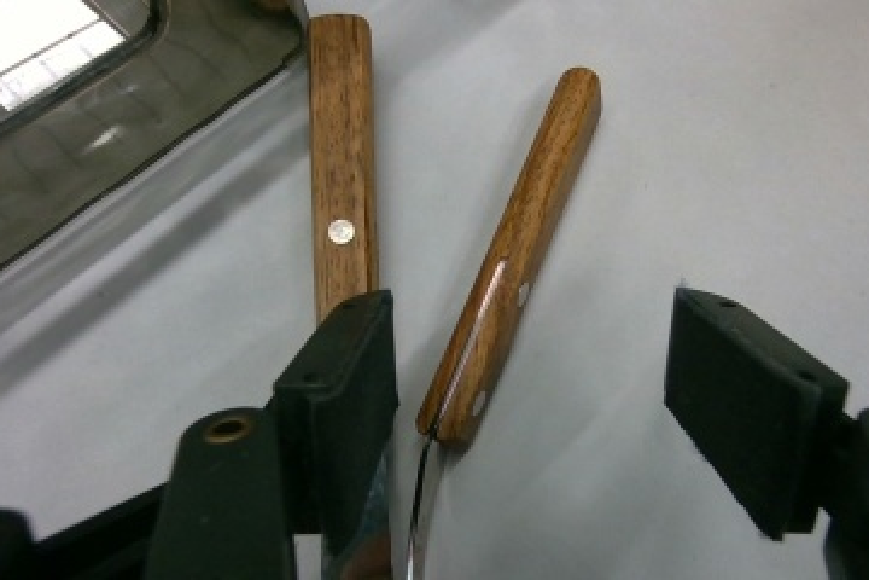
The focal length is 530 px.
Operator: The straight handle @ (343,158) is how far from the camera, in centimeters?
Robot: Depth: 12.6 centimeters.
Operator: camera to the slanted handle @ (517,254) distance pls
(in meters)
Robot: About 0.119 meters.
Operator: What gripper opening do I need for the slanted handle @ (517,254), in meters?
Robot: roughly 0.013 meters
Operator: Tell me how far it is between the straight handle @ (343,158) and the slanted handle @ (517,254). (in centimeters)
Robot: I'd say 4.8 centimeters.
